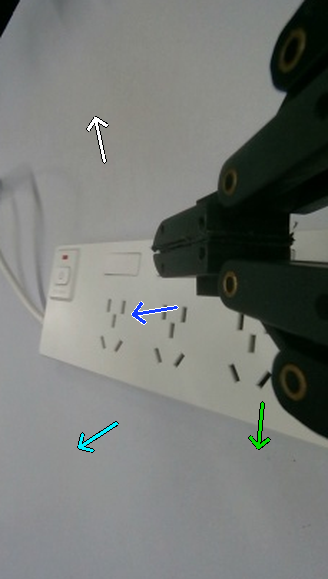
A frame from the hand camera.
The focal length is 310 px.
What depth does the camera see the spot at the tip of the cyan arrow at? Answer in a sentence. The spot at the tip of the cyan arrow appears at a camera distance of 23.0 cm.
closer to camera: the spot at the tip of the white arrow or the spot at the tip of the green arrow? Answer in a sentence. Comparing the spot at the tip of the white arrow and the spot at the tip of the green arrow, the smaller distance from the camera belongs to the spot at the tip of the green arrow.
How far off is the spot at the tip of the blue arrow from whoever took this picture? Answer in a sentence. In camera coordinates, the spot at the tip of the blue arrow has a depth of 18.5 cm.
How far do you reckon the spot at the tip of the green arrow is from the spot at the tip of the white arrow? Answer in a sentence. The vector from the spot at the tip of the green arrow to the spot at the tip of the white arrow has a length of 28.8 cm.
